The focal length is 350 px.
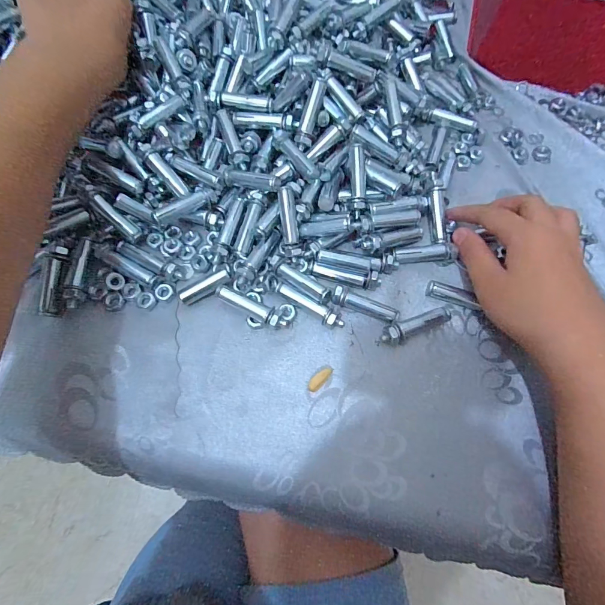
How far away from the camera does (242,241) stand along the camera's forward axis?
265 mm

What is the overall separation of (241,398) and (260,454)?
38 mm

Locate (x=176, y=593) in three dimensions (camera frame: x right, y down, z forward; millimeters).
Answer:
(-123, 284, 345)

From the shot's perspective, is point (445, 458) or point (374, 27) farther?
point (374, 27)

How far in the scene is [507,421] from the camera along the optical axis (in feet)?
0.799

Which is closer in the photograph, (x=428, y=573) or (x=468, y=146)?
(x=468, y=146)

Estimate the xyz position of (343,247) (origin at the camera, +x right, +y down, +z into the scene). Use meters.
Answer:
(0.032, -0.044, 0.283)

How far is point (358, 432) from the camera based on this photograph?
0.782 feet

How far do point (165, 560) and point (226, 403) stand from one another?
0.906 ft

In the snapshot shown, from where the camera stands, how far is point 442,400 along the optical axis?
0.248 metres

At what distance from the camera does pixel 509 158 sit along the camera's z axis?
322mm

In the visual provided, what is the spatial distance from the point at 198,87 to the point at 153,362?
0.754ft

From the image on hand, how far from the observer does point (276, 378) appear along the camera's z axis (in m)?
0.249

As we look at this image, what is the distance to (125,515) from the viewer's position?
88.8cm

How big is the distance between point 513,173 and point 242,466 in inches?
13.10

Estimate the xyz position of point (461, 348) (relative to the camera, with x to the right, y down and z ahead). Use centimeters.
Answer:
(11.8, 3.4, 26.2)

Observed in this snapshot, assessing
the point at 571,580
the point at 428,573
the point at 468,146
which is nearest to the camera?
the point at 571,580

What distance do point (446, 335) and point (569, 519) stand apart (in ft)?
0.417

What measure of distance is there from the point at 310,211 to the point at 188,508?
1.330 feet

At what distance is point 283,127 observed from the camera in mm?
283

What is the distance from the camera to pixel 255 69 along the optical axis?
30.3 cm

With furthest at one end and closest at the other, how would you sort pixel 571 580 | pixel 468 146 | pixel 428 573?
pixel 428 573 → pixel 468 146 → pixel 571 580
